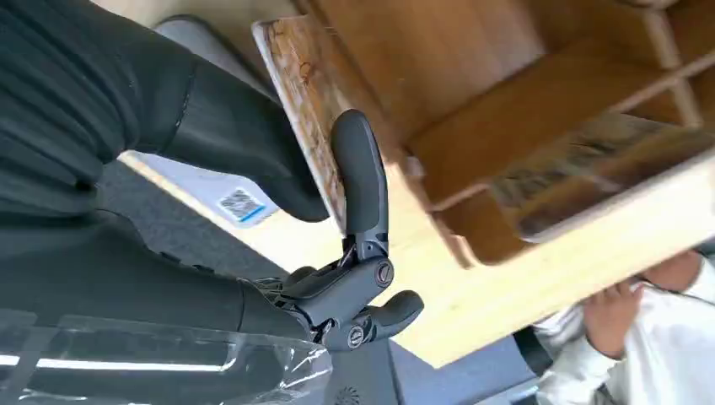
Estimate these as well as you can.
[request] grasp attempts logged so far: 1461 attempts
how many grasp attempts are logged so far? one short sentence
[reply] 1461 grasp attempts are logged so far.
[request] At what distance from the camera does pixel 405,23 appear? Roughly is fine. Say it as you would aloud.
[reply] seventeen centimetres
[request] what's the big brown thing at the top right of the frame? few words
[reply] a wooden box with compartments
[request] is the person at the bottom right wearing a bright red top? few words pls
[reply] no, it's white
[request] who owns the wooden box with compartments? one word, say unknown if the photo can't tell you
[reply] Unknown
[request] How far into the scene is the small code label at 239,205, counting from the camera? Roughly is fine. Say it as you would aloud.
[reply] twenty-five centimetres
